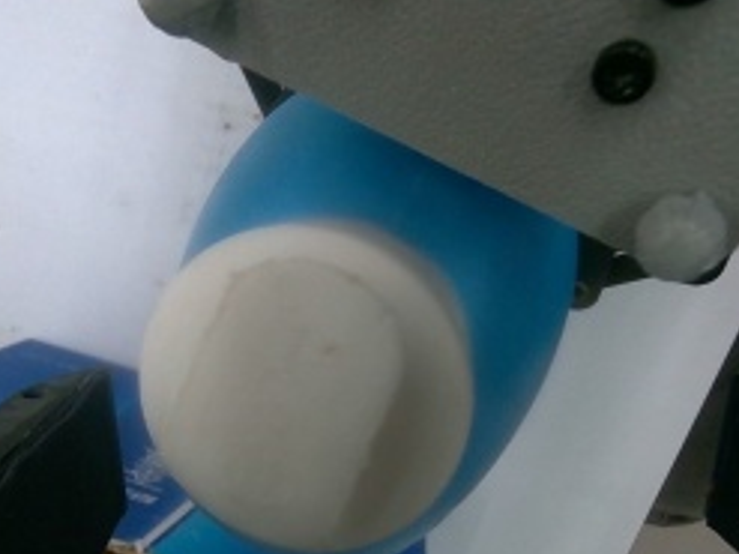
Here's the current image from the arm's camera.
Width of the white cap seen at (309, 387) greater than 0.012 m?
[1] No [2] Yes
[2] Yes
